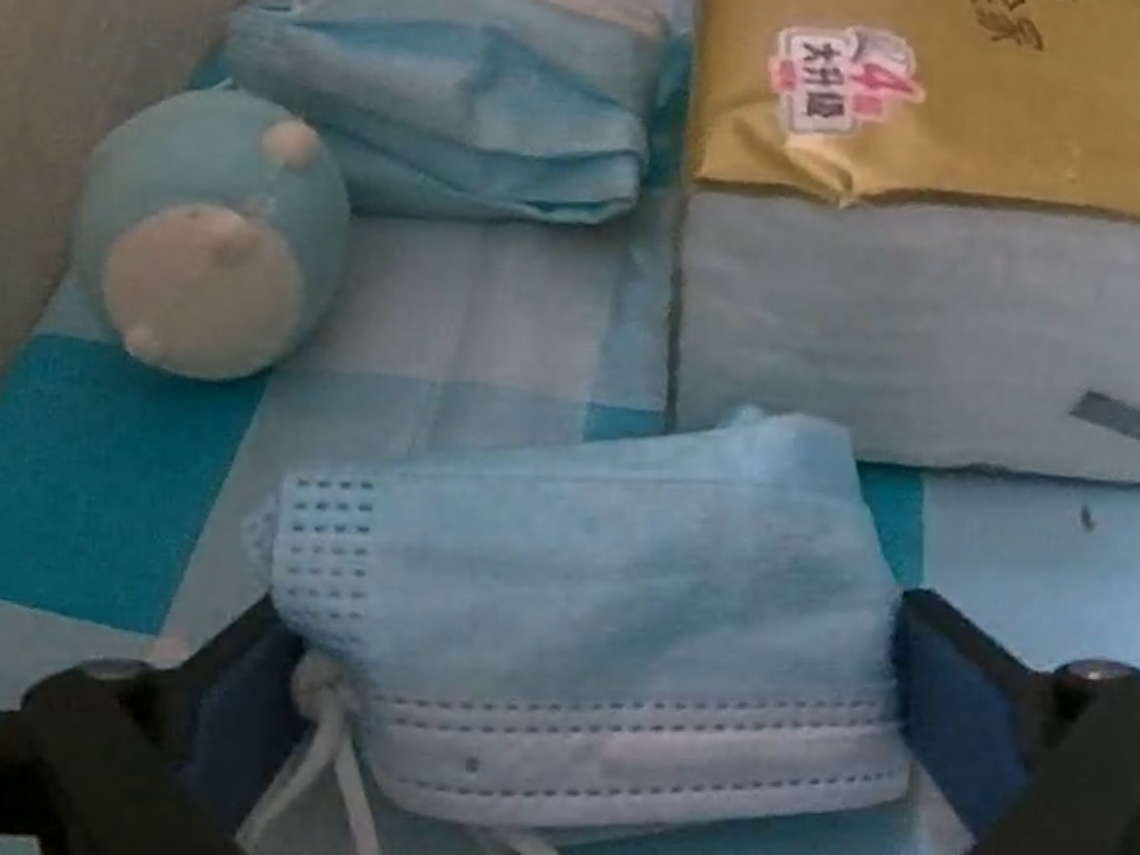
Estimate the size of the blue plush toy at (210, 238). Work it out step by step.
True span ≈ 4.7 cm
Edges: (179, 374), (244, 92)
Apparent span = √((244 - 179)² + (374 - 92)²) = 289 px
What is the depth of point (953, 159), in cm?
15.0
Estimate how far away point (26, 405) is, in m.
0.198
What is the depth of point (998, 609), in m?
0.171
